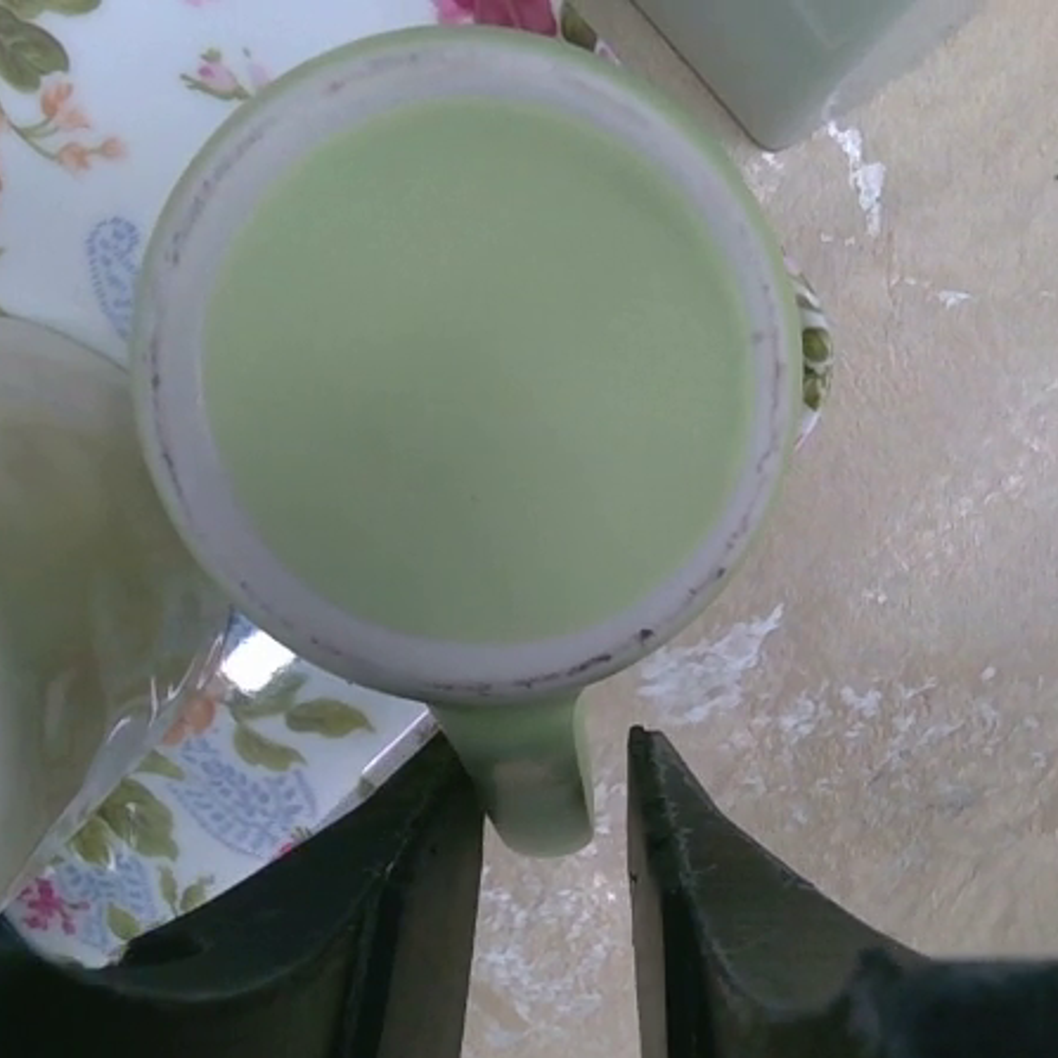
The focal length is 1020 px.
**gripper aperture needed for the green mug at x=479, y=356 (cm)?**
5.6

**Please tell me the depth of the green mug at x=479, y=356 as seen from the camera. Use cm.**
8.4

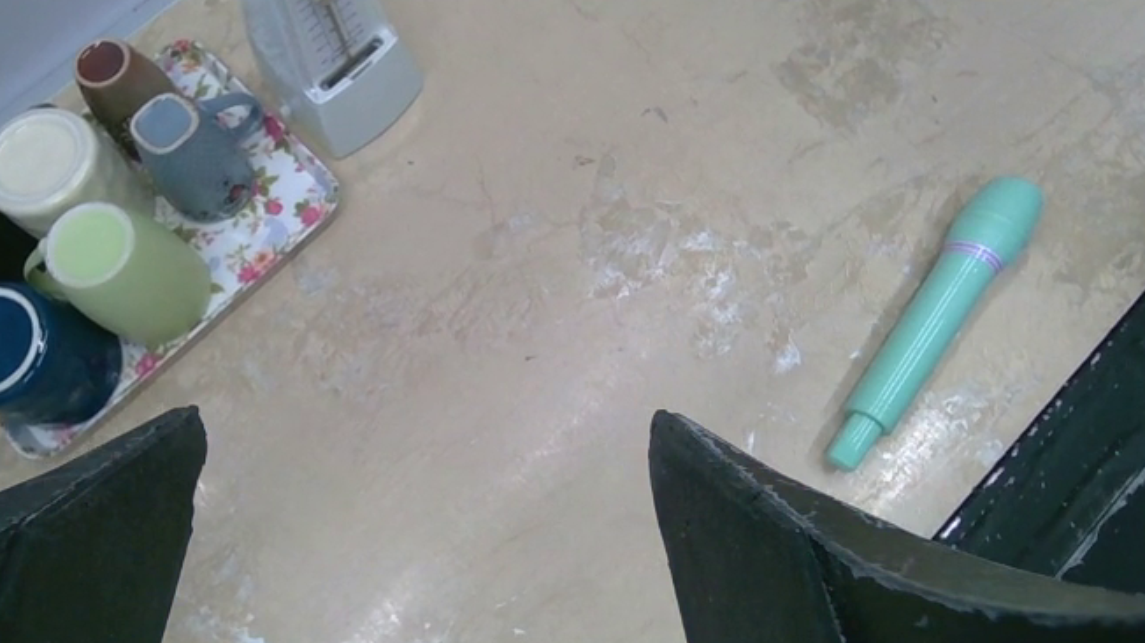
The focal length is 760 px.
**gripper aperture needed for the mugs at x=125, y=266 (cm)?**
7.7

**Please tell me the depth of the mugs at x=125, y=266 as seen from the camera. Use cm.**
46.1

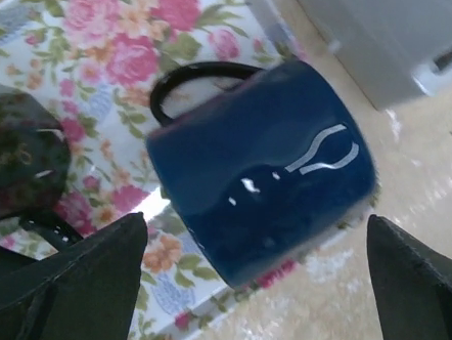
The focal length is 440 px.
**gripper aperture needed for the glossy blue mug at x=264, y=171 (cm)?**
8.4

**Please tell me the depth of the glossy blue mug at x=264, y=171 as seen from the camera. Use cm.**
18.2

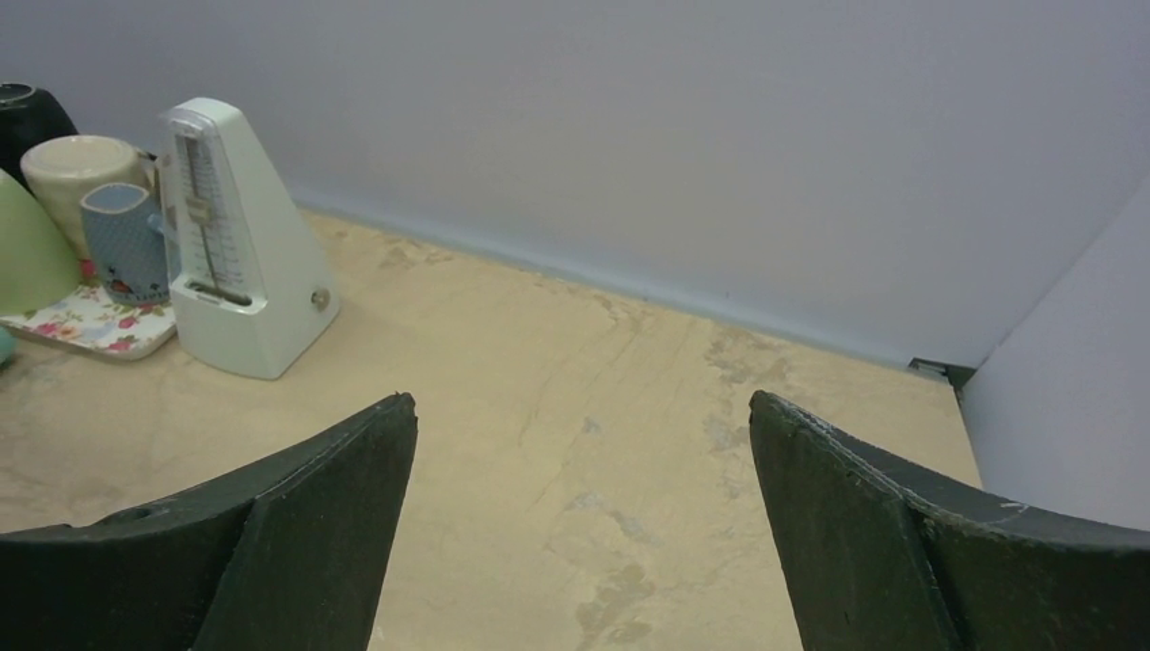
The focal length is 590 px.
**Please tell me the depth of the white metronome at x=236, y=244 as seen from the camera. Use cm.**
42.6

